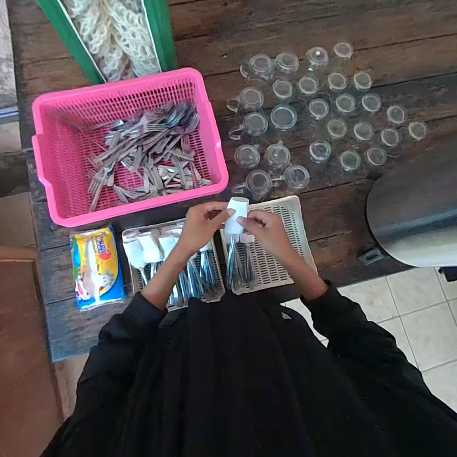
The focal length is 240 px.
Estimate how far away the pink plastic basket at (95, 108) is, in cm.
58.9
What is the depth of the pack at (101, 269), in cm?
58.3
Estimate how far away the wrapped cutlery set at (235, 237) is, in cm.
48.0
